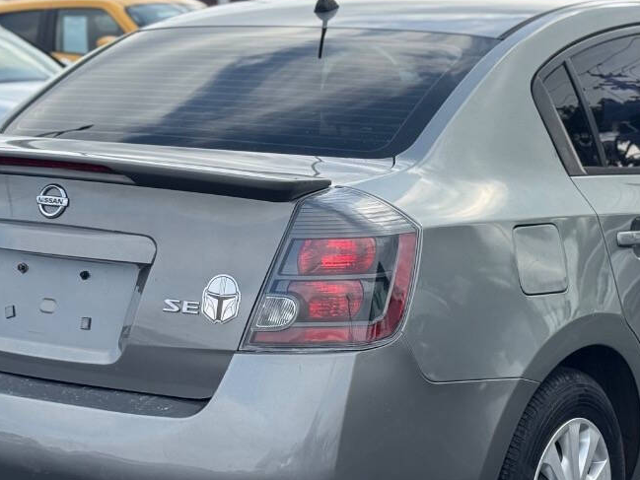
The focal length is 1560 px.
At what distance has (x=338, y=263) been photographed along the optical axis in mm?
3402

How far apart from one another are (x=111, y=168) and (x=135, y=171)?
0.24 ft

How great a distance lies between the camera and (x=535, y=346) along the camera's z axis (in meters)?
3.68

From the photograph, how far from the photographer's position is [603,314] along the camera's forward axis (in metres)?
3.94

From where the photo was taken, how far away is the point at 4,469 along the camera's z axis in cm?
358

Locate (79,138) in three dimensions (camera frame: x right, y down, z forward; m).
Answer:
(-0.65, -0.27, 4.23)

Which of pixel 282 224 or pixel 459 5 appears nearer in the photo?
pixel 282 224

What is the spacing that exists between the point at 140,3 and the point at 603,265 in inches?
521

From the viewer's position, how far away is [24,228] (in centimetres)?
370

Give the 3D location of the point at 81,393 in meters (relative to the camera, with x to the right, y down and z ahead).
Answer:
(-0.54, 0.35, 3.57)

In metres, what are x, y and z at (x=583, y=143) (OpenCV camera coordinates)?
(0.71, -0.26, 4.20)

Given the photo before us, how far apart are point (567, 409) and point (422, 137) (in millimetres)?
758

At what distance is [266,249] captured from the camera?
342cm

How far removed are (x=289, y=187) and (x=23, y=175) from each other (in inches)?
28.3

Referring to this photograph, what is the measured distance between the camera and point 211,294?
11.3 feet

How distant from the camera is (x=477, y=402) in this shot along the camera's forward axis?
11.6 feet

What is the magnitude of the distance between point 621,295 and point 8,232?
5.15 feet

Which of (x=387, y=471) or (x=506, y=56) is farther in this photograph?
(x=506, y=56)

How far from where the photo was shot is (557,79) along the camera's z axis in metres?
4.23

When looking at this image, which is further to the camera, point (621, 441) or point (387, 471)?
point (621, 441)

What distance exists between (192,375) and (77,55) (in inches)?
526
